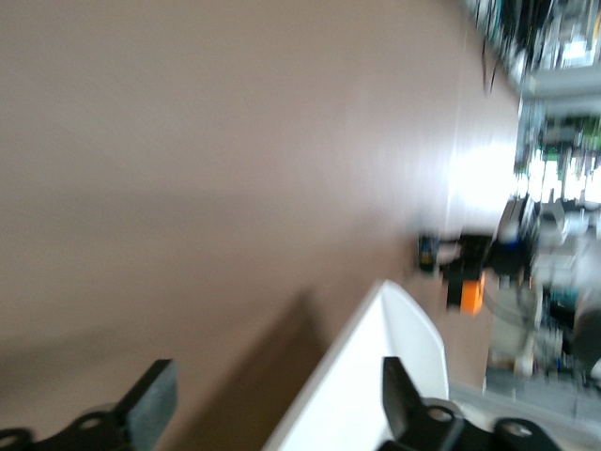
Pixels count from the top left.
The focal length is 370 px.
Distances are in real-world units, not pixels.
distance between pixel (x=515, y=209) and pixel (x=388, y=54):
32.5 cm.
depth of pixel (x=412, y=400):
11.6 cm.
depth difference (pixel (x=388, y=54) farther than pixel (x=215, y=204)):
19.0 cm.
distance from camera to pixel (x=384, y=159):
50.4 cm.
pixel (x=428, y=194) depth (from camera):
66.0 cm.
viewer distance to pixel (x=108, y=70):
21.1 cm.
pixel (x=515, y=209) distance from viewpoint:
58.6 cm.
distance from pixel (x=428, y=194) to pixel (x=215, y=204):
47.9 cm.
